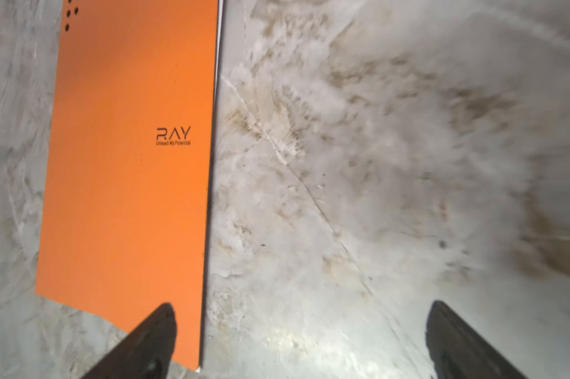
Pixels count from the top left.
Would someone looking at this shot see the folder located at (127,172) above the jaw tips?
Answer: Yes.
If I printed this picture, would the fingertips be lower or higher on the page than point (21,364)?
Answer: Higher.
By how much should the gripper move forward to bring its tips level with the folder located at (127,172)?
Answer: 15.5 centimetres.
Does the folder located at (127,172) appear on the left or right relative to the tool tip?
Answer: Left.
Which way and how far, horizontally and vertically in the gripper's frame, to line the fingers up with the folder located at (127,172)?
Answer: Left by 15.4 centimetres; down by 3.3 centimetres.
